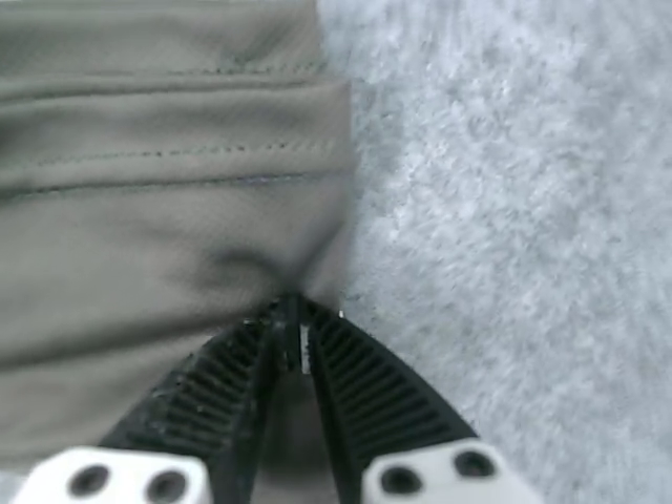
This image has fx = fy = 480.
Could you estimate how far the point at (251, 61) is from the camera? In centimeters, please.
10.5

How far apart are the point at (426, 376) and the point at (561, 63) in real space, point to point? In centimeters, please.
9.0

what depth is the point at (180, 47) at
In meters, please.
0.103

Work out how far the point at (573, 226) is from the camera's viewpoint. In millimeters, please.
129

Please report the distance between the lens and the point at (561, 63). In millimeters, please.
114

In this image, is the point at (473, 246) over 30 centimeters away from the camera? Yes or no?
no

